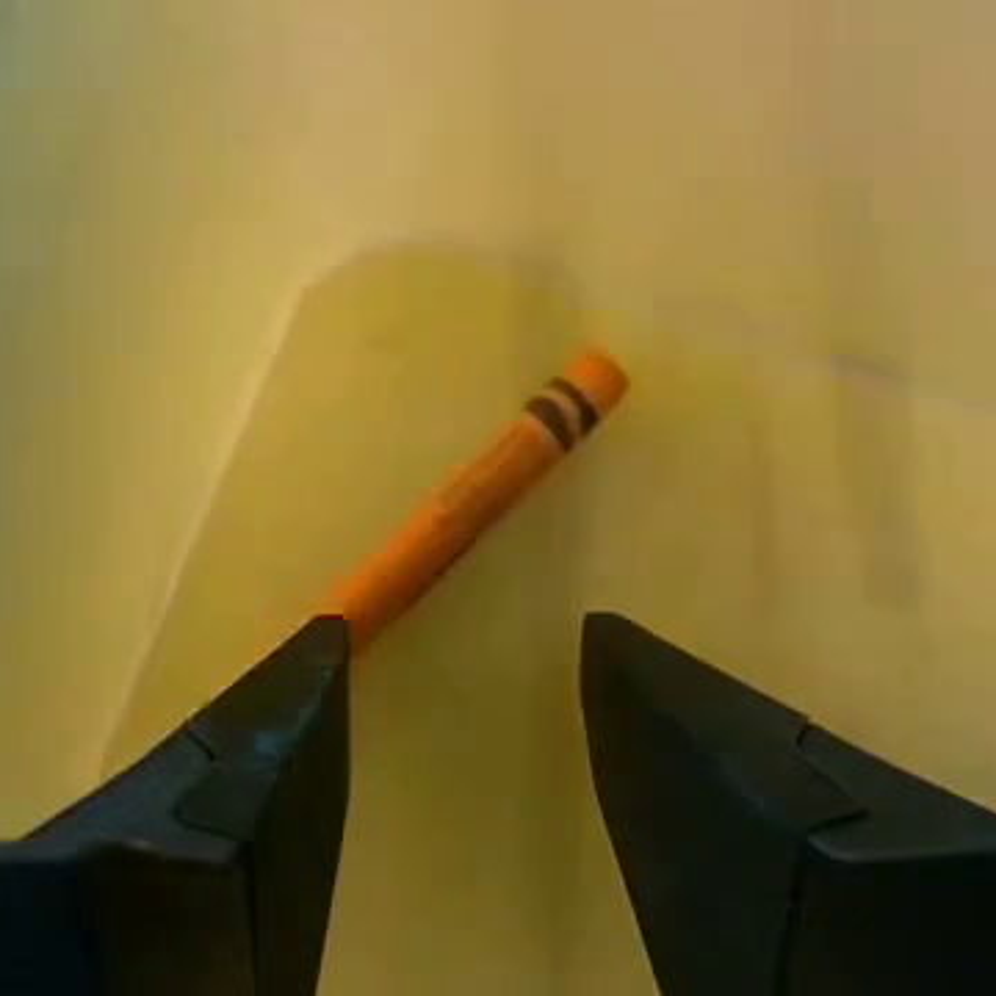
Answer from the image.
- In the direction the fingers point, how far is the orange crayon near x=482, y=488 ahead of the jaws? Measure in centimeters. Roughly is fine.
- Looks like 1 cm.
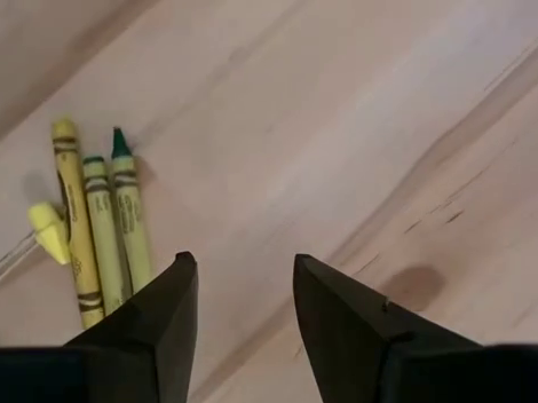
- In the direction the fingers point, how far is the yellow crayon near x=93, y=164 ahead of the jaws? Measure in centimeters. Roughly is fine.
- Looks like 5 cm.
